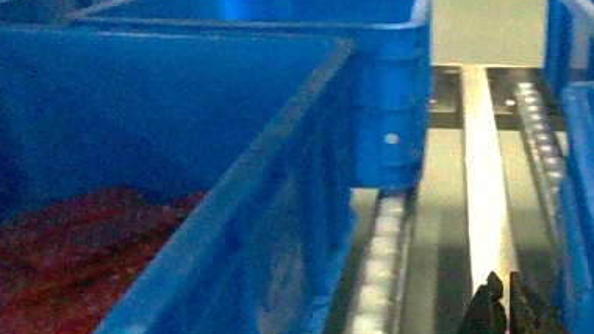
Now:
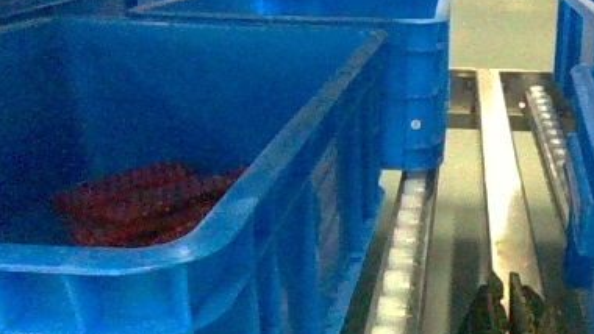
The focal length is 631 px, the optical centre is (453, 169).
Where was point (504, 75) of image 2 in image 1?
[491, 71]
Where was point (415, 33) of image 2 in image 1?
[389, 40]
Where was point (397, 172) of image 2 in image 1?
[372, 191]
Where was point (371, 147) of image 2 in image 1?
[337, 174]
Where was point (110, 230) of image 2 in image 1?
[38, 278]
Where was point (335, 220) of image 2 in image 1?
[291, 273]
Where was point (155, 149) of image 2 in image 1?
[102, 171]
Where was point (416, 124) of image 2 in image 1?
[392, 138]
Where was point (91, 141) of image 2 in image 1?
[29, 163]
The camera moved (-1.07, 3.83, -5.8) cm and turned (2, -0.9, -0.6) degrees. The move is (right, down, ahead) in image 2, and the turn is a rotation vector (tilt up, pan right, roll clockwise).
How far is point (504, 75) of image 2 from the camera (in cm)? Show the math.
In image 1: (491, 71)
Lens distortion: small
Corrected for the turn = (491, 71) rotated by (-2, 0.9, 0.6) degrees = (502, 94)
Shift in y = 94 − 75 = 19 px
Pixels from centre = 94 − 169 = -75 px
Depth = (focal length × move down − pixels from centre × move ahead) ÷ shift = (631 × 3.83 − (-75) × (-5.8)) ÷ 19 = (2416.73 − 435) ÷ 19 = 1981.73 ÷ 19 = 104.3 cm
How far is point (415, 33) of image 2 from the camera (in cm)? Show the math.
In image 1: (389, 40)
Lens distortion: small
Corrected for the turn = (389, 40) rotated by (-2, 0.9, 0.6) degrees = (401, 62)
Shift in y = 62 − 33 = 29 px
Pixels from centre = 62 − 169 = -107 px
Depth = (focal length × move down − pixels from centre × move ahead) ÷ shift = (631 × 3.83 − (-107) × (-5.8)) ÷ 29 = (2416.73 − 620.6) ÷ 29 = 1796.13 ÷ 29 = 61.9 cm
